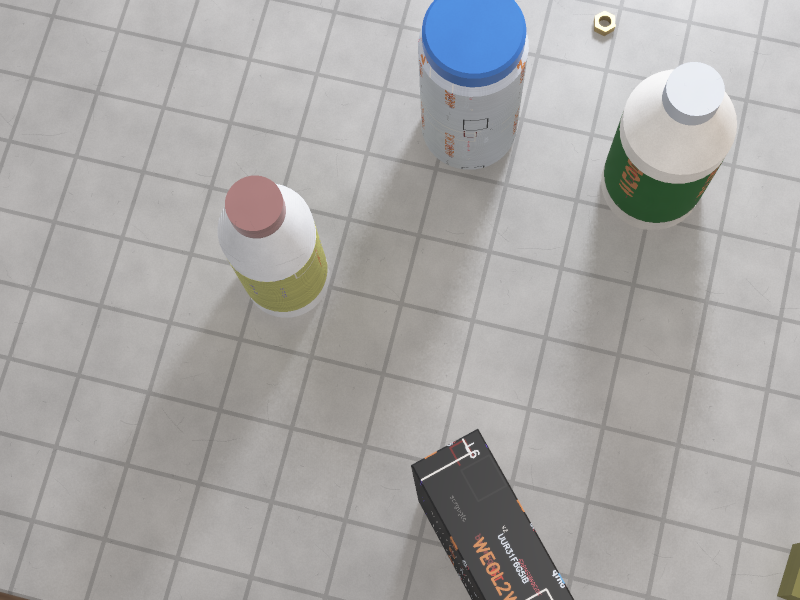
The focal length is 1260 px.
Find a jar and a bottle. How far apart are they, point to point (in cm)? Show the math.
Jar: pixel (471, 79), depth ≈ 66.2 cm
Bottle: pixel (668, 146), depth ≈ 67.2 cm
Gap across the image ≈ 11.1 cm
Depth gap = 67.2 − 66.2 = 1.0 cm
Distance = √(gap across the image² + depth gap²) = √(11.1² + 1.0²) = 11.1 cm
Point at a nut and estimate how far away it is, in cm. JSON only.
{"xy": [604, 17], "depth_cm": 81.2}
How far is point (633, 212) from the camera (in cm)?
75.9
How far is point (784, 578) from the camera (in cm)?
72.0
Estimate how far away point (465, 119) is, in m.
0.709
